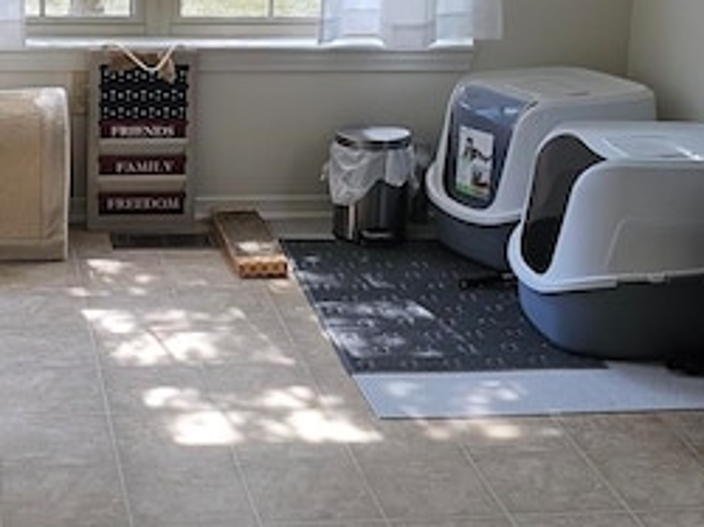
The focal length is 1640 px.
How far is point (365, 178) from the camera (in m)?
4.562
